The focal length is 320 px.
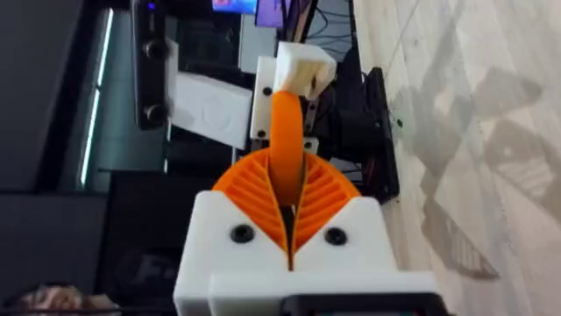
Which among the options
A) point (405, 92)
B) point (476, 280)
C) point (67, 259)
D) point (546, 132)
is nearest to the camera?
point (546, 132)

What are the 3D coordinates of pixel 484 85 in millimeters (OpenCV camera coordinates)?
(174, -59, 280)

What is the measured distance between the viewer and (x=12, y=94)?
6.169 feet

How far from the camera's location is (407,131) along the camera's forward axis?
1.318 ft

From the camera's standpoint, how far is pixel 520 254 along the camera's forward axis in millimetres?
235

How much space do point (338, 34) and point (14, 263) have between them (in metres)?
2.19

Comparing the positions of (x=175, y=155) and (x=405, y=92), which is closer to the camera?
(x=405, y=92)

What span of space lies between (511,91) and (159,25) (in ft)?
1.00

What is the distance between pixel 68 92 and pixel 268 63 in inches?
94.20

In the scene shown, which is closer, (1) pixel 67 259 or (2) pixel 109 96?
(1) pixel 67 259

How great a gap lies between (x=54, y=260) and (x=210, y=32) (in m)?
2.84

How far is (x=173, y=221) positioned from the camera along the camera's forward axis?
4.811ft

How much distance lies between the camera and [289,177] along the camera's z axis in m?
0.18

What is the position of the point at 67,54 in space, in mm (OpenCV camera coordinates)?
(-1401, -639, 2073)

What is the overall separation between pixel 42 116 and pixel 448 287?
2.34 m

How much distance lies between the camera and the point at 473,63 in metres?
0.29

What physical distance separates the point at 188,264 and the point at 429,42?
355 mm

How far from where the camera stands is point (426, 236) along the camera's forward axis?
0.35 m

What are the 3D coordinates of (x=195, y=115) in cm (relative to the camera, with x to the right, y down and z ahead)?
(-8.8, -3.8, 31.9)

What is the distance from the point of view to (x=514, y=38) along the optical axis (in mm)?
251

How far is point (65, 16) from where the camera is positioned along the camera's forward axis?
2.10 meters

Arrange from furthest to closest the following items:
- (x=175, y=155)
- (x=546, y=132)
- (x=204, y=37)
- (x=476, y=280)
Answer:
(x=204, y=37) → (x=175, y=155) → (x=476, y=280) → (x=546, y=132)
